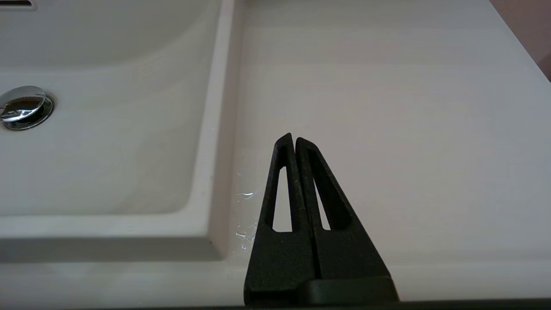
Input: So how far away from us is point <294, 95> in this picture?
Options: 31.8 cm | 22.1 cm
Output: 31.8 cm
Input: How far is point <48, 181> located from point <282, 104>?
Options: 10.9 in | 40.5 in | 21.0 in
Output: 10.9 in
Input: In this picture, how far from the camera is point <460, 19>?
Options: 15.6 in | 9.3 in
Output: 15.6 in
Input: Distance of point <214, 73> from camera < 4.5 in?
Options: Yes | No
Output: No
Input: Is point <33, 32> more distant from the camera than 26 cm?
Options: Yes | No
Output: Yes
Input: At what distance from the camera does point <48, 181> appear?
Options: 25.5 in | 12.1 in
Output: 12.1 in
